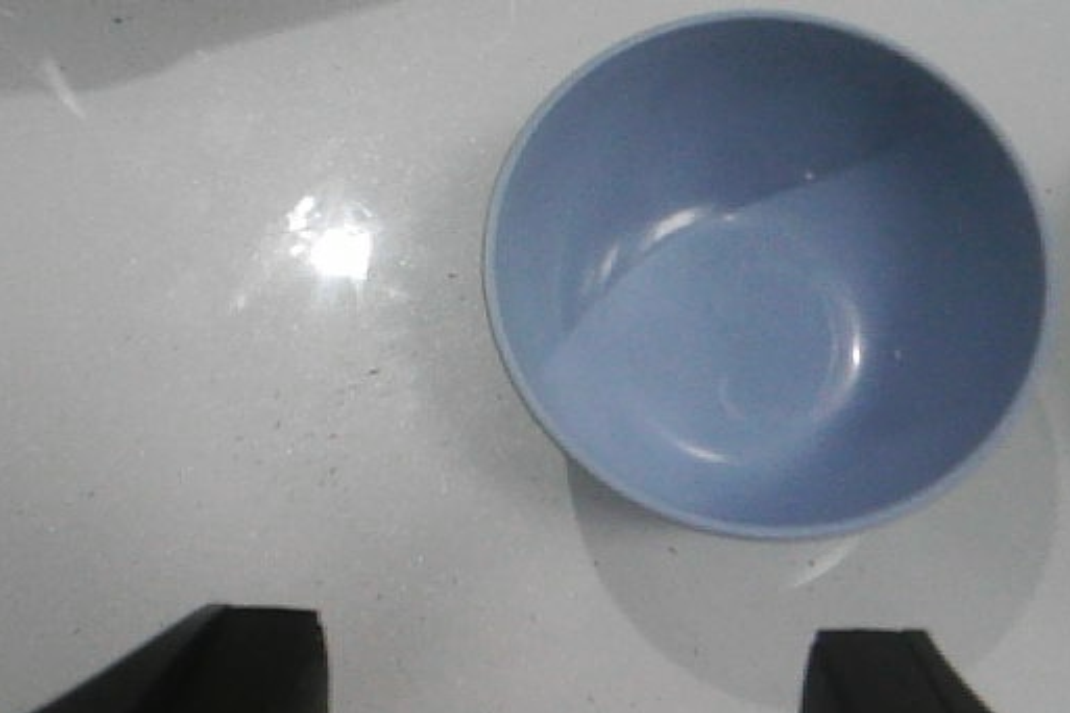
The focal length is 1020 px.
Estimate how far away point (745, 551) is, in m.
0.281
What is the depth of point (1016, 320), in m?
0.244
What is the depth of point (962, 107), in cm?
25.5
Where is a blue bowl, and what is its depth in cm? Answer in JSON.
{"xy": [766, 251], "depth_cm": 30.2}
